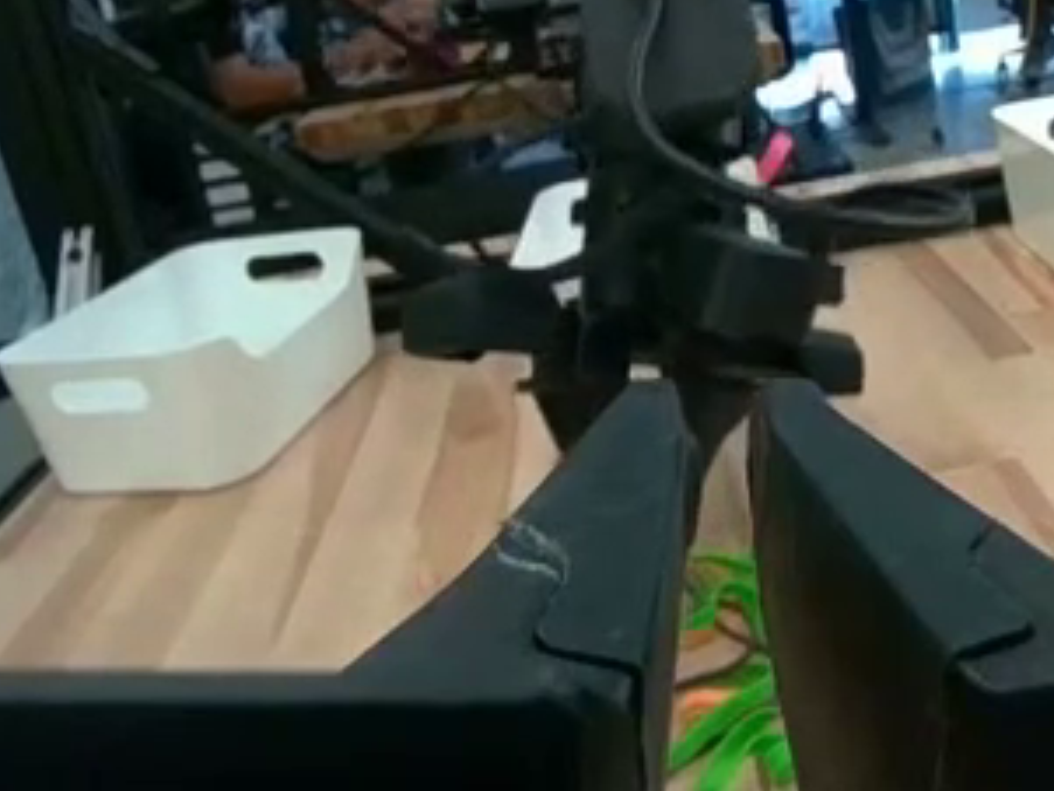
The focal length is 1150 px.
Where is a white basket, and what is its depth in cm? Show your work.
Pixel: (183, 372)
Endpoints: (46, 450), (362, 284)
Span in pixels = sqrt((362 - 46)**2 + (450 - 284)**2) = 357 px
True span ~ 19.3 cm
Distance from the camera = focal length * true span / span in pixels = 1150 * 19.3 / 357 = 62.2 cm
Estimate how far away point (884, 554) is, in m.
0.072
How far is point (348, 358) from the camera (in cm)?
69.1
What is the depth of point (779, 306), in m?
0.391
